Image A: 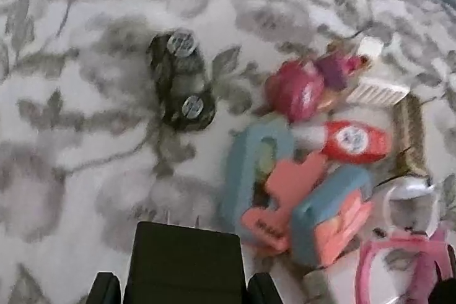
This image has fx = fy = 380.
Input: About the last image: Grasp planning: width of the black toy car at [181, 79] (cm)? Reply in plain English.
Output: I'd say 3.3cm.
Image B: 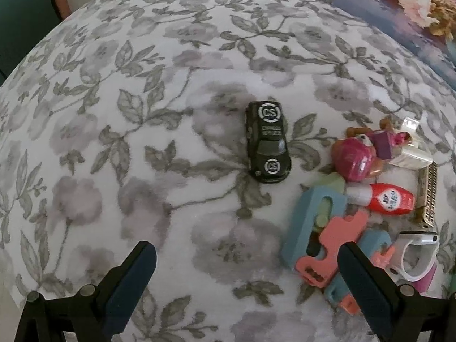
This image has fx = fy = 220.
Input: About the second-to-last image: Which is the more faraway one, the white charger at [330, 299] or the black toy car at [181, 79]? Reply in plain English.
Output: Probably the black toy car.
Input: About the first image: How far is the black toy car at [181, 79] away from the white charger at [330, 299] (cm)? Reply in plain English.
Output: The distance is about 15.5cm.
